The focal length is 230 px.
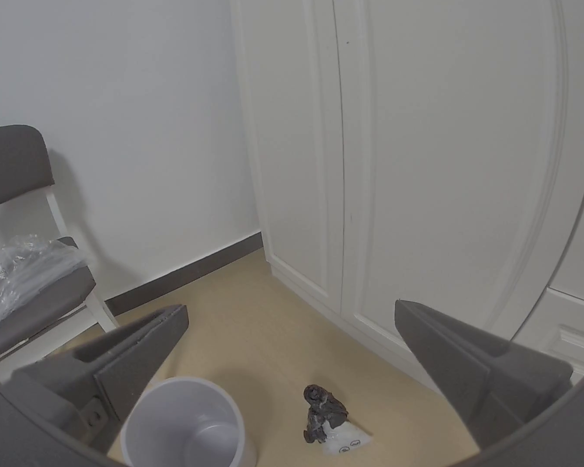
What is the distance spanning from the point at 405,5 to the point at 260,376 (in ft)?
2.908

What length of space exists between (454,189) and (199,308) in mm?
905

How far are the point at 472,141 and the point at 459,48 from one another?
126 millimetres

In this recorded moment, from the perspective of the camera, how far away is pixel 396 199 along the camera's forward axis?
0.376 m

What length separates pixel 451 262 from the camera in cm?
33.8

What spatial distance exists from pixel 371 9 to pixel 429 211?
341mm

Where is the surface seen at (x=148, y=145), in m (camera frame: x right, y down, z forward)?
(-0.510, -0.295, 0.663)

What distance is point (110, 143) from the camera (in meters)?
0.578

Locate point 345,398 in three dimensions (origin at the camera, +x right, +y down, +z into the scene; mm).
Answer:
(143, 448, 543)

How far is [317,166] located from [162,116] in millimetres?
601

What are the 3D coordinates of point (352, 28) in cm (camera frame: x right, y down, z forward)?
(10.6, -33.7, 27.3)

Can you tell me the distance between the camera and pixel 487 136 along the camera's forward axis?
219 mm

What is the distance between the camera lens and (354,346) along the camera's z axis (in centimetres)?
67.7

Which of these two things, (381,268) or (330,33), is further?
(381,268)

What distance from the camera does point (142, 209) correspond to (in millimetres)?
739

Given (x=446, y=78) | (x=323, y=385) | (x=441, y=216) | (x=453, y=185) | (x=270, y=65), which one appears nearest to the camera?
(x=446, y=78)

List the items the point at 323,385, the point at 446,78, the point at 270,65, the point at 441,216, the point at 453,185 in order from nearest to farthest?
1. the point at 446,78
2. the point at 453,185
3. the point at 441,216
4. the point at 270,65
5. the point at 323,385

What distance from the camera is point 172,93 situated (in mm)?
639

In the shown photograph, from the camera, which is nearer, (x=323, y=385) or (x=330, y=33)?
(x=330, y=33)

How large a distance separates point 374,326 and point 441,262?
0.297 meters

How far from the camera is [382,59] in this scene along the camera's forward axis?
0.270 metres

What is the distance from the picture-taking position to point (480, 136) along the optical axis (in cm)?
22.6

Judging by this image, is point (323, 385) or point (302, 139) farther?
point (323, 385)
